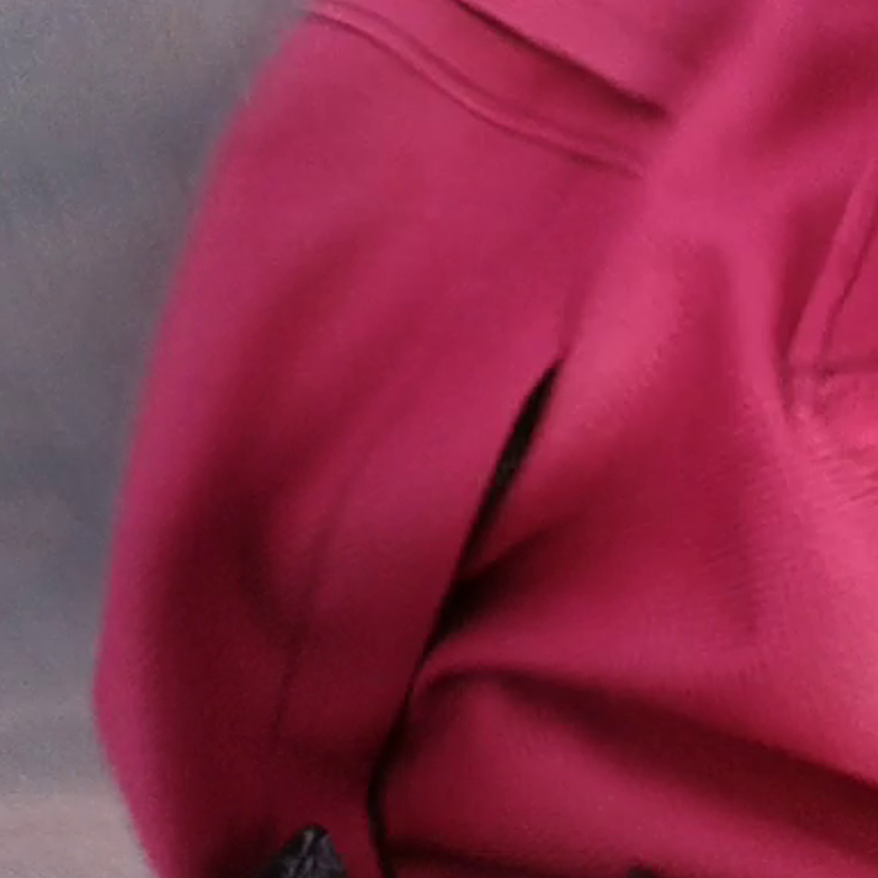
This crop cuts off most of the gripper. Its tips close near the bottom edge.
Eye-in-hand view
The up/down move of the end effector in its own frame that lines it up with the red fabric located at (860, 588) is 3.4 centimeters up.
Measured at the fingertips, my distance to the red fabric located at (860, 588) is 5.5 centimeters.
